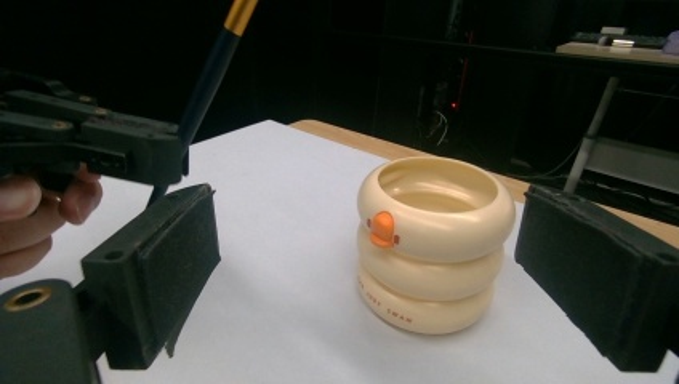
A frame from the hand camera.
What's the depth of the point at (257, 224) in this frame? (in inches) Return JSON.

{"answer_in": 14.2}

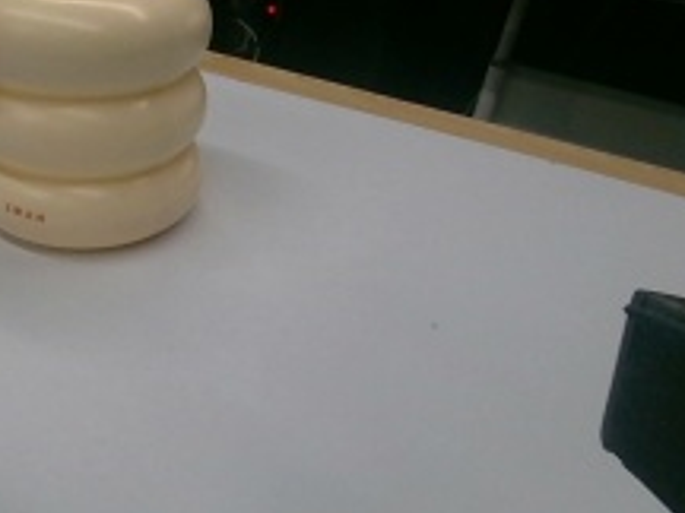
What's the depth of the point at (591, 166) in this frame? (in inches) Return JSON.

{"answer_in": 19.0}

